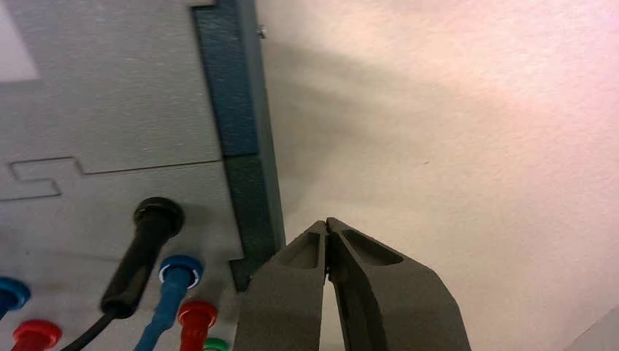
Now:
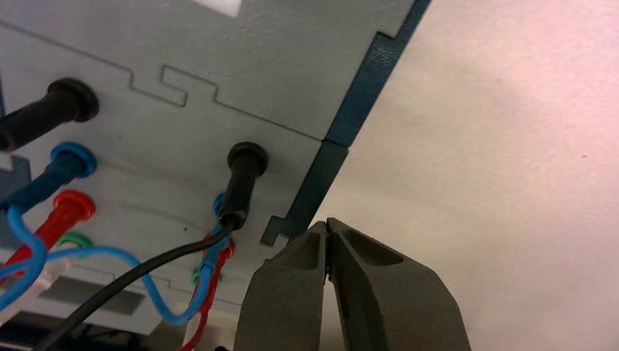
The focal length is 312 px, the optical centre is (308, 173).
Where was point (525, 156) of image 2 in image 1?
[365, 173]
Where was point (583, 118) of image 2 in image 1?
[406, 125]
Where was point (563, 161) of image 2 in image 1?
[409, 170]
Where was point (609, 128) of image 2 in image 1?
[438, 129]
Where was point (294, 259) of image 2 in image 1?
on the gripper
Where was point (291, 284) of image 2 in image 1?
on the gripper
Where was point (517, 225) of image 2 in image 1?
[395, 241]
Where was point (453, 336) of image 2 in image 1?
on the gripper
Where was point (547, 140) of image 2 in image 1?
[380, 152]
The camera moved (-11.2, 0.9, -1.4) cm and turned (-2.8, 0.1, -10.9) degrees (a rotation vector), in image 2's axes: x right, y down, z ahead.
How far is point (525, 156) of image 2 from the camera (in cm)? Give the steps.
In image 1: (365, 173)
Lens distortion: small
Without the rotation = (365, 173) rotated by (2.8, -0.1, 10.9) degrees = (365, 169)
Disparity in x = 365 − 525 = -160 px
Pixels from centre = 365 − 308 = 57 px
Depth = (focal length × move right − pixels from centre × move ahead) / disparity = (312 × (-11.2) − 57 × (-1.4)) / (-160) = (-3494.4 − (-79.8)) / (-160) = -3414.6 / (-160) = 21.3 cm
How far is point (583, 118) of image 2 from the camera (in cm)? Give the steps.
In image 1: (406, 125)
Lens distortion: small
Without the rotation = (406, 125) rotated by (2.8, -0.1, 10.9) degrees = (415, 129)
Disparity in x = 415 − 583 = -168 px
Pixels from centre = 415 − 308 = 107 px
Depth = (focal length × move right − pixels from centre × move ahead) / disparity = (312 × (-11.2) − 107 × (-1.4)) / (-168) = (-3494.4 − (-149.8)) / (-168) = -3344.6 / (-168) = 19.9 cm
